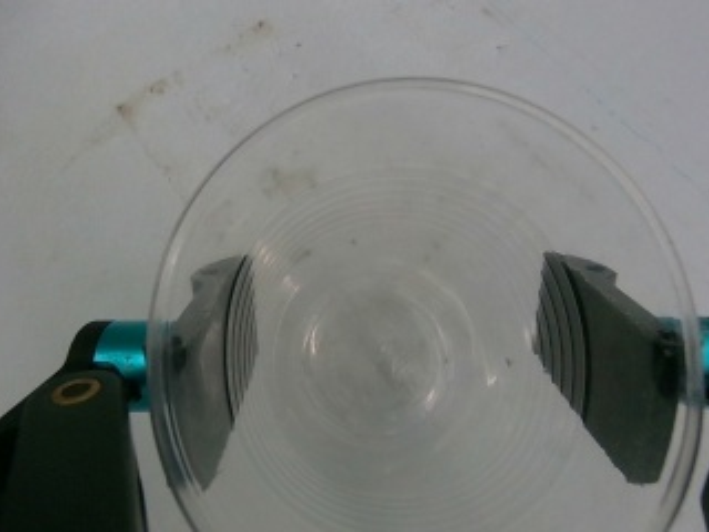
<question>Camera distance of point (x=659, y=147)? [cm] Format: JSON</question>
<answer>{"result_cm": 19.0}</answer>
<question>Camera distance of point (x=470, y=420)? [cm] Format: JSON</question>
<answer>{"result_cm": 15.4}</answer>
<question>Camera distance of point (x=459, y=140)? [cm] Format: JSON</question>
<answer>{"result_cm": 18.9}</answer>
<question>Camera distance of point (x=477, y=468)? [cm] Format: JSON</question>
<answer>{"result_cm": 14.6}</answer>
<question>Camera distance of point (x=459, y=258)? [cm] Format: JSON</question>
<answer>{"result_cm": 17.3}</answer>
